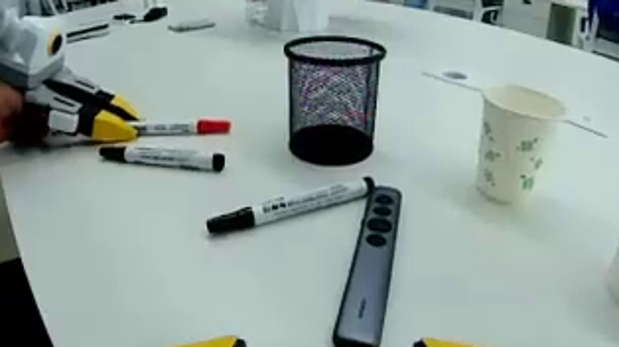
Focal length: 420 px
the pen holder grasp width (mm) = 73
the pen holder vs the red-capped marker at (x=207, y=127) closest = pen holder
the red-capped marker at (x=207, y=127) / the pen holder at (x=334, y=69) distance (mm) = 160
